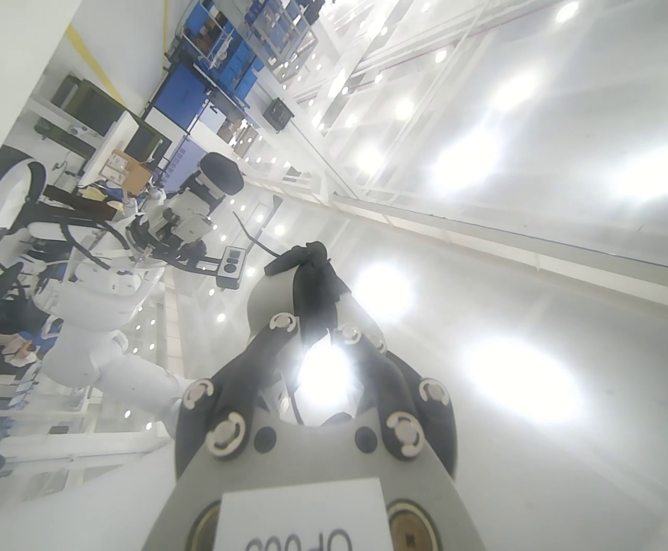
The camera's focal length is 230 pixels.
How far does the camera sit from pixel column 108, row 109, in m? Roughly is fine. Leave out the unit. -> 2.20
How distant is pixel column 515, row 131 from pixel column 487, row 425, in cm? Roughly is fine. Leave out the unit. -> 428
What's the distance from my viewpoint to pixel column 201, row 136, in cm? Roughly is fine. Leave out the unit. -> 528
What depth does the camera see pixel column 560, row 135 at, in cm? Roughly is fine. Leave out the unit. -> 317
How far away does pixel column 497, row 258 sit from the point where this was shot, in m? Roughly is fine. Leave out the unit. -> 3.60
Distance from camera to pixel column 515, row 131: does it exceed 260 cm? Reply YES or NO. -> YES
